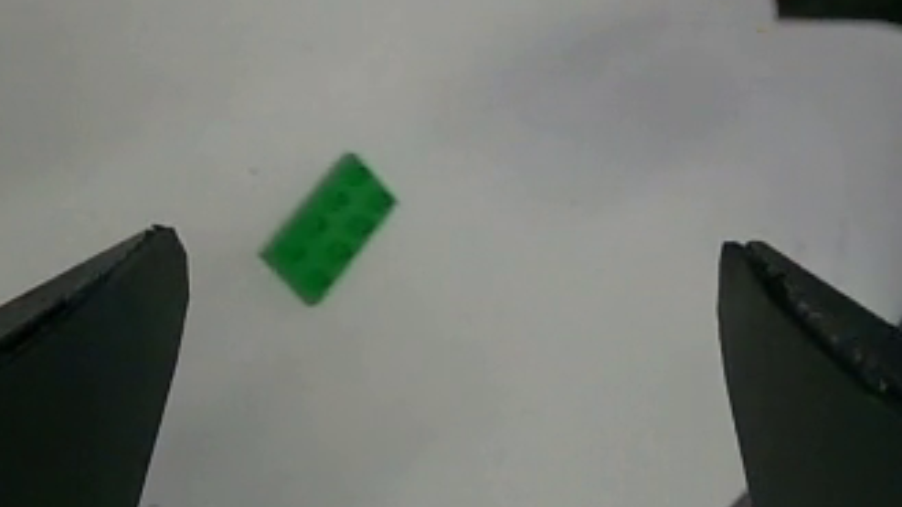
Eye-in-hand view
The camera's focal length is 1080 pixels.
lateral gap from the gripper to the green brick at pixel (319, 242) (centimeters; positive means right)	-6.9
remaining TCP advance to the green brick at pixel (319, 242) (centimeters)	17.1
